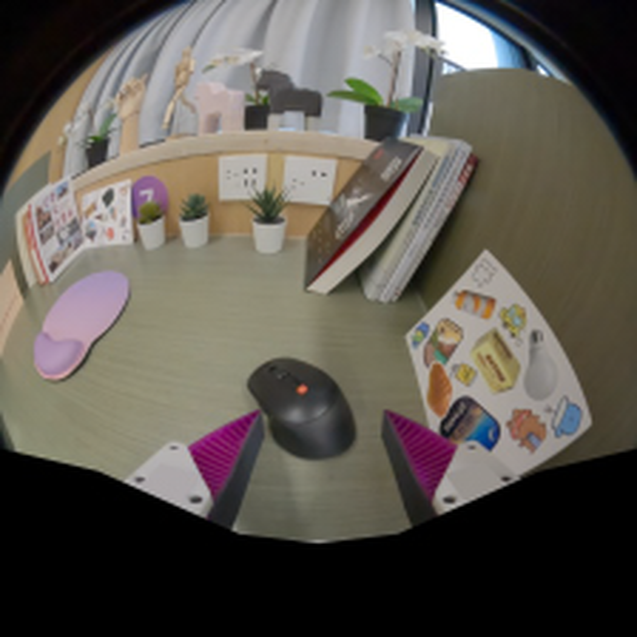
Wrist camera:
1. distance camera the surface at <393, 265>
Tell me briefly.
0.310 metres, roughly.
2. I want to know how far the surface at <274, 294> is from the camera. Answer in a sentence.
The depth is 0.339 metres.
3. Please compute the straight-line distance between the surface at <254, 391> and the surface at <396, 152>. Tell me briefly.
Somewhere around 0.323 metres.
4. The surface at <243, 507> — depth? Answer in a sentence.
The camera is 0.145 metres from the surface at <243, 507>.
5. Which lies at a shorter distance from the camera: the surface at <317, 271> or the surface at <254, 391>? Tell me briefly.
The surface at <254, 391>, by the look of it.
6. Work out how far the surface at <226, 365> is from the camera's viewpoint. Tell me briefly.
Estimated at 0.245 metres.
